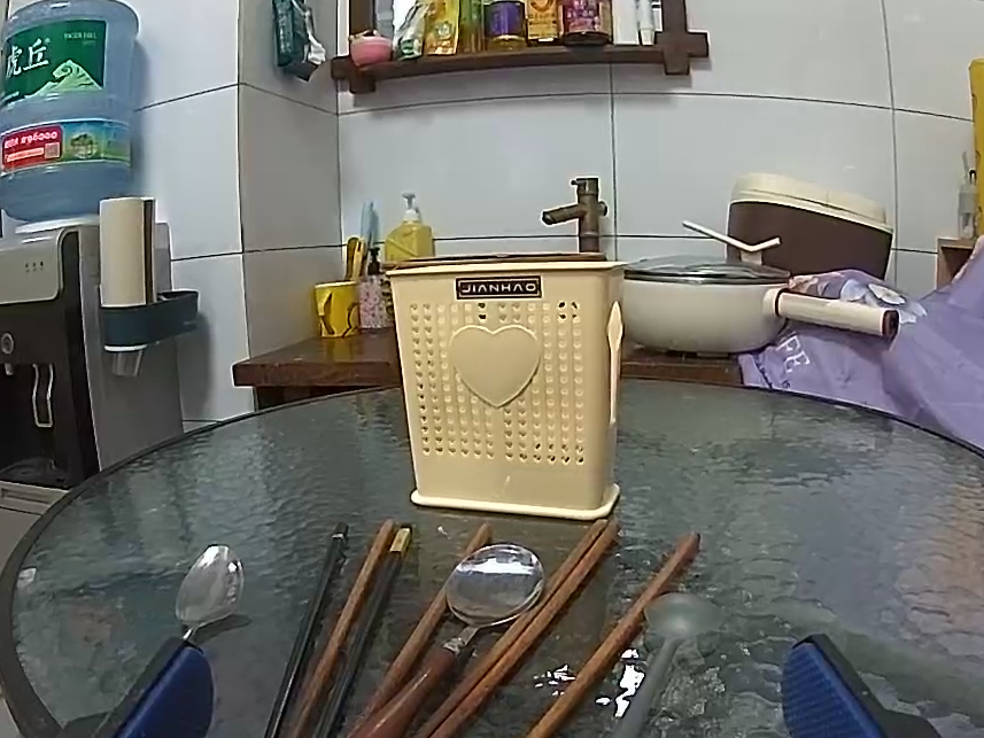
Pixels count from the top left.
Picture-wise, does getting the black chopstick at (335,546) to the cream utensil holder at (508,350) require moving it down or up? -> Up
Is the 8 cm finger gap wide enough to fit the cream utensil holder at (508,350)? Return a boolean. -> False
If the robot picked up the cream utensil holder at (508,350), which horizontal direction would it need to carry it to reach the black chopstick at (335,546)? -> Left
